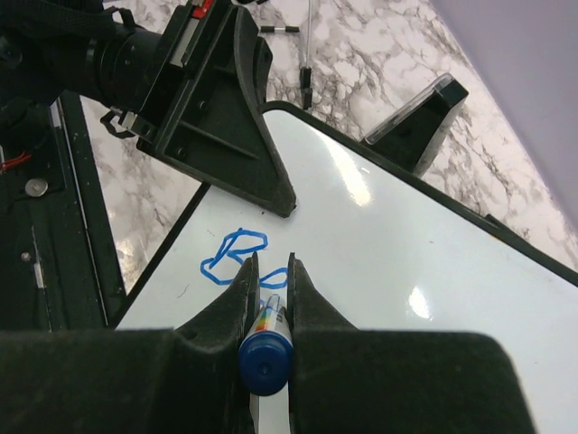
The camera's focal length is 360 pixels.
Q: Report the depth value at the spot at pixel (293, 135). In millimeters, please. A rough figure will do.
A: 214 mm
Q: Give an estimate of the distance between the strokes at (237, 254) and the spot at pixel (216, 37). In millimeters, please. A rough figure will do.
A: 123 mm
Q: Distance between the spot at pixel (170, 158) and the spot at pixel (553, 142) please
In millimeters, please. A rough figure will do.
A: 656 mm
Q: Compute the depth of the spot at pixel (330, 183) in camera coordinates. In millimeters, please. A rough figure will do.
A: 206 mm
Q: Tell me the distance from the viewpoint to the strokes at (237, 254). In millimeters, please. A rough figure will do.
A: 206 mm
